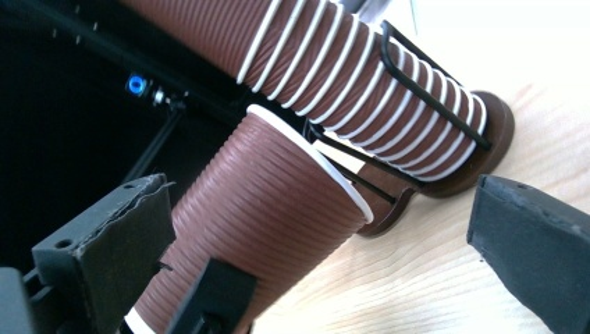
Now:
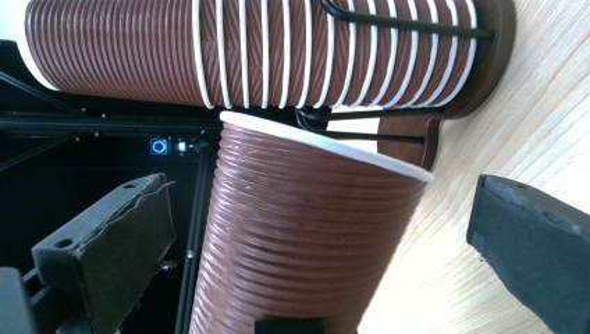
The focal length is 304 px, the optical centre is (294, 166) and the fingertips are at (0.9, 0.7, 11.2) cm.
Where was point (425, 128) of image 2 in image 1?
[400, 192]
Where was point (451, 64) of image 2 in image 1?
[449, 153]
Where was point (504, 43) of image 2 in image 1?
[494, 158]
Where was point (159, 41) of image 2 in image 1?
[235, 3]
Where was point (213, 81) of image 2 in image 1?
[259, 62]
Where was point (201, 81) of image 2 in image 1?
[248, 57]
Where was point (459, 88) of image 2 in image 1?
[445, 174]
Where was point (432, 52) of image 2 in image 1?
[441, 135]
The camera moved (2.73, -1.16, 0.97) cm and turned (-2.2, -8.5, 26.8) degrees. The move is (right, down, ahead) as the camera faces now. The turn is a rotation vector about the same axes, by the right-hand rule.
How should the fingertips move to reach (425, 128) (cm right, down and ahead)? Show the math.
Match in image 1: (400, 192)
Lens distortion: small
With the camera's turn undone = (400, 192) rotated by (2.2, 8.5, -26.8) degrees = (450, 117)
Disparity in x = 450 - 425 = 25 px
Pixels from centre = 450 - 294 = 156 px
Depth = (focal length × move right - pixels from centre × move ahead) / disparity = (304 × 2.73 - 156 × 0.97) / 25 = (829.92 - 151.32) / 25 = 678.6 / 25 = 27.1 cm
Right of the camera = (x - centre x) × depth / focal length = (425 - 294) × 27.1 / 304 = 11.7 cm
Down from the camera = (y - centre y) × depth / focal length = (128 - 166) × 27.1 / 304 = -3.4 cm
Offset = (right, down, depth) - fingertips = (11.7, -3.4, 27.1) - (0.9, 0.7, 11.2) = (10.8, -4.1, 15.9) cm
Between the fingers? no
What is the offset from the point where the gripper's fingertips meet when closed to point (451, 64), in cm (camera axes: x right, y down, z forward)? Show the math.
Match in image 1: (449, 153)
Lens distortion: small
With the camera's turn undone = (449, 153) rotated by (2.2, 8.5, -26.8) degrees = (482, 54)
Disparity in x = 482 - 451 = 31 px
Pixels from centre = 482 - 294 = 188 px
Depth = (focal length × move right - pixels from centre × move ahead) / disparity = (304 × 2.73 - 188 × 0.97) / 31 = (829.92 - 182.36) / 31 = 647.56 / 31 = 20.9 cm
Right of the camera = (x - centre x) × depth / focal length = (451 - 294) × 20.9 / 304 = 10.8 cm
Down from the camera = (y - centre y) × depth / focal length = (64 - 166) × 20.9 / 304 = -7.0 cm
Offset = (right, down, depth) - fingertips = (10.8, -7.0, 20.9) - (0.9, 0.7, 11.2) = (9.9, -7.7, 9.7) cm
Between the fingers? no
